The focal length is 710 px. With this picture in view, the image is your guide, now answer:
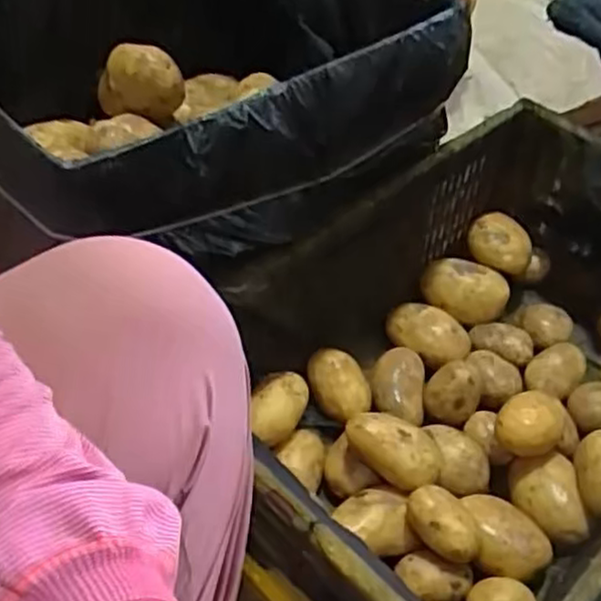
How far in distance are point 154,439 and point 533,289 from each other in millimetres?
715

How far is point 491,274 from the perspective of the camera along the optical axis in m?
0.89

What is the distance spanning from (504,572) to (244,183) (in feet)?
1.43

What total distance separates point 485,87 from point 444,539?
3.487ft

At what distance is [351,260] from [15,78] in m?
0.40

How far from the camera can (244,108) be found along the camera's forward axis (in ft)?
1.92

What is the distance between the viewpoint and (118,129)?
826 millimetres

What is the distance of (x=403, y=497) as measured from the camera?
67.6 centimetres

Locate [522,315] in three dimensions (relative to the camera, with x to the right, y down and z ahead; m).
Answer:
(0.289, 0.019, 0.912)

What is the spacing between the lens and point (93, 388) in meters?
0.39

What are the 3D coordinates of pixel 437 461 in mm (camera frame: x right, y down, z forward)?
(134, 158, 679)

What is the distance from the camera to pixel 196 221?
2.016 feet

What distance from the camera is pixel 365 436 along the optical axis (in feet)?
2.24

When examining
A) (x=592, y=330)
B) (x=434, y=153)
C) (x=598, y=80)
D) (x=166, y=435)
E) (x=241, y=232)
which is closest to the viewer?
(x=166, y=435)

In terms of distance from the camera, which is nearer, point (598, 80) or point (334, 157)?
point (334, 157)

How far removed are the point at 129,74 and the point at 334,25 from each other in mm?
242

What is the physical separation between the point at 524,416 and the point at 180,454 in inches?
16.76

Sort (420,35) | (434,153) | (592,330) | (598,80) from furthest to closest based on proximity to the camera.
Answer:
(598,80)
(592,330)
(434,153)
(420,35)

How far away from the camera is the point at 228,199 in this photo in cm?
62.1

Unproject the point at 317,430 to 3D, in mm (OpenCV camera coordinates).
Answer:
(20, 147, 790)

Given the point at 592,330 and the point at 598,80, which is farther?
the point at 598,80

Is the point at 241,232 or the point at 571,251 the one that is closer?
the point at 241,232

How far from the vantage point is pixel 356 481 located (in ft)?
2.39
